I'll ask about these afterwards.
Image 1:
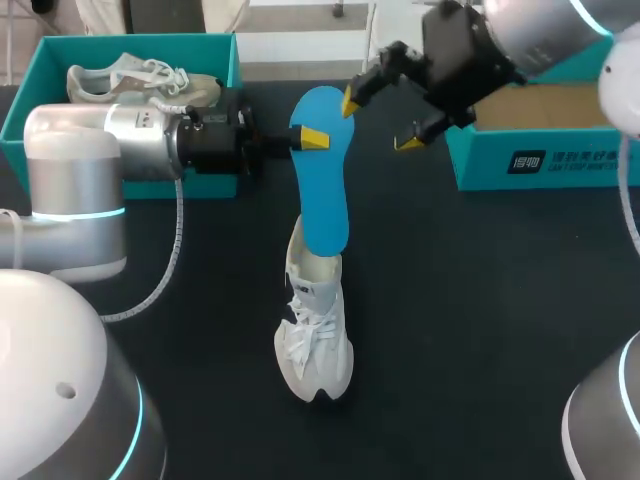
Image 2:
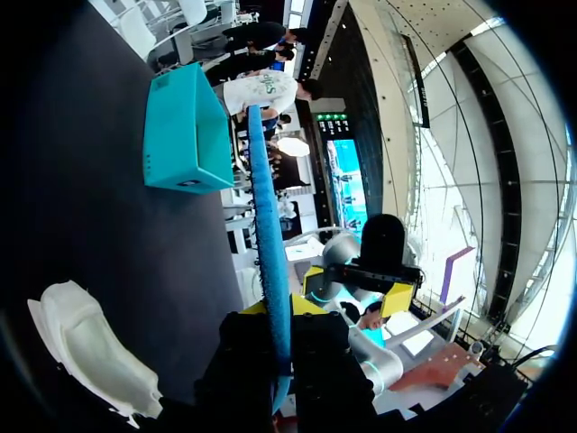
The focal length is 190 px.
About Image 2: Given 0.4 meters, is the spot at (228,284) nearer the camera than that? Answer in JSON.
{"value": false}

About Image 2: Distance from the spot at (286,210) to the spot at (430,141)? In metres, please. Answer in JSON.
{"value_m": 4.64}

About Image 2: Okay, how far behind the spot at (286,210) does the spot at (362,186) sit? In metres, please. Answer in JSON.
{"value_m": 3.05}

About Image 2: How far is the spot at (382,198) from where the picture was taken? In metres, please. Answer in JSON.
{"value_m": 5.55}

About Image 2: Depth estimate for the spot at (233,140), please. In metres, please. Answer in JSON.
{"value_m": 1.89}

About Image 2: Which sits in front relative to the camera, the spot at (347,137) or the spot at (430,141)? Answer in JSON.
{"value": "spot at (430,141)"}

